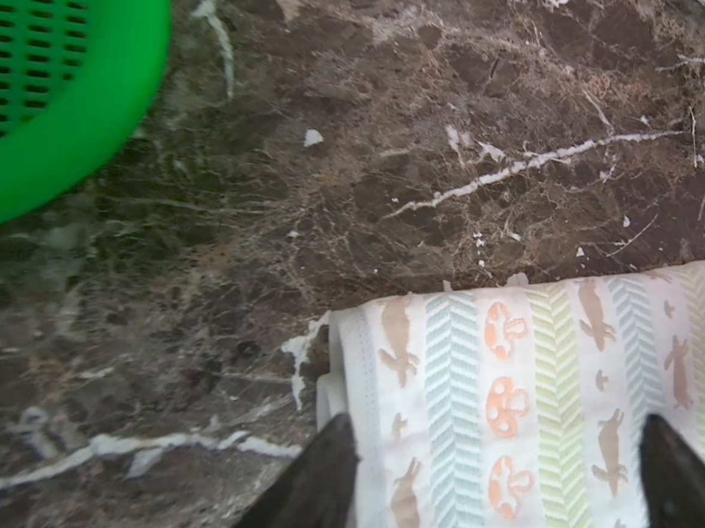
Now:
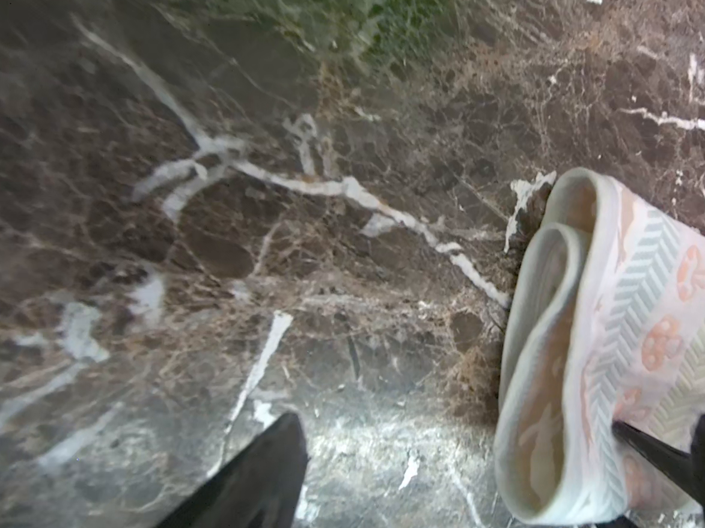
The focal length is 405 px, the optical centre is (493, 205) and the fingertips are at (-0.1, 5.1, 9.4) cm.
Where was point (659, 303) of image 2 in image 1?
[480, 375]
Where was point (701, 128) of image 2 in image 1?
[486, 183]
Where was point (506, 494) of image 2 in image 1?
out of view
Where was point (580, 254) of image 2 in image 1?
[342, 399]
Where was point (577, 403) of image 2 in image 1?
out of view
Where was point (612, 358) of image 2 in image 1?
[449, 456]
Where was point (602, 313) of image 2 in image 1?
[412, 427]
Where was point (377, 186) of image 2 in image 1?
[130, 428]
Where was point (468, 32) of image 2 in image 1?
[181, 245]
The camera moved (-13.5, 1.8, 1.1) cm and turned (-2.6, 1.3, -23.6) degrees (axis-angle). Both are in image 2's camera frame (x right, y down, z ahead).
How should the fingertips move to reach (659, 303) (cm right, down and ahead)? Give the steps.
Match in image 1: (480, 375)
Lens distortion: small
Without the rotation = (480, 375) rotated by (2.6, -1.3, 23.6) degrees = (409, 334)
Parallax in x = 409 - 659 = -250 px
Pixels from centre = 409 - 493 = -84 px
Depth = (focal length * move right - pixels from centre * move ahead) / parallax = (405 * (-13.5) - (-84) * 1.1) / (-250) = (-5467.5 - (-92.4)) / (-250) = -5375.1 / (-250) = 21.5 cm
Right of the camera ≈ 8.8 cm
Down from the camera ≈ 4.9 cm
From the fingertips = (right, down, depth) - fingertips = (8.8, 4.9, 21.5) - (-0.1, 5.1, 9.4) = (8.9, -0.2, 12.1) cm
Between the fingers? no
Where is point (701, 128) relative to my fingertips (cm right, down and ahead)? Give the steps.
Match in image 1: (486, 183)
Lens distortion: small
Without the rotation = (486, 183) rotated by (2.6, -1.3, 23.6) degrees = (490, 162)
Parallax in x = 490 - 701 = -211 px
Pixels from centre = 490 - 493 = -3 px
Depth = (focal length * move right - pixels from centre * move ahead) / parallax = (405 * (-13.5) - (-3) * 1.1) / (-211) = (-5467.5 - (-3.3)) / (-211) = -5464.2 / (-211) = 25.9 cm
Right of the camera ≈ 13.3 cm
Down from the camera ≈ -4.7 cm
From the fingertips = (right, down, depth) - fingertips = (13.3, -4.7, 25.9) - (-0.1, 5.1, 9.4) = (13.4, -9.8, 16.5) cm
Between the fingers? no
